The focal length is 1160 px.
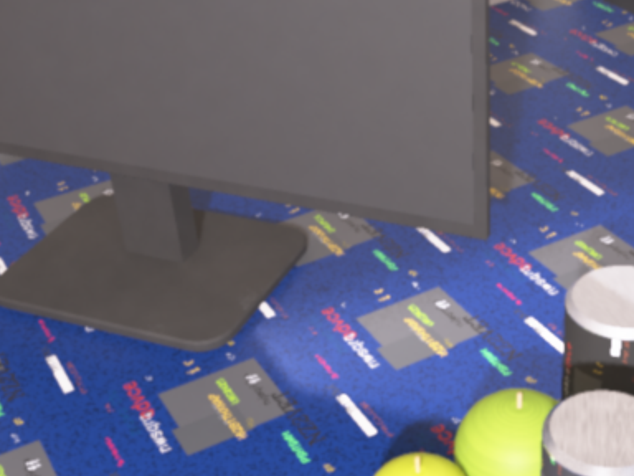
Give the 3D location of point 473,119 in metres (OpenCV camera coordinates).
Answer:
(0.101, -0.076, 0.744)

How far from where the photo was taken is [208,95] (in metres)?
0.831

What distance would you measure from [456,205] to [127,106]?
10.27 inches

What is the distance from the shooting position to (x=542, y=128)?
111.3cm

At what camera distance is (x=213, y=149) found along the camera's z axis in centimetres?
85.5

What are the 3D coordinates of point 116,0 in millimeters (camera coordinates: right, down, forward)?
(-139, -165, 823)

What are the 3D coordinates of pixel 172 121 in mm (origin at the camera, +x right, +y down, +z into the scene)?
(-105, -85, 859)

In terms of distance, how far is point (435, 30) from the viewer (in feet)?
2.370

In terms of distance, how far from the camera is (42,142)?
0.932m

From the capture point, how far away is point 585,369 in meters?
0.688

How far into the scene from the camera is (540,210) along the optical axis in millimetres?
986

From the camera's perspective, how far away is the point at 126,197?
937 mm

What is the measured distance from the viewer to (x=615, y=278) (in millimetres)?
705
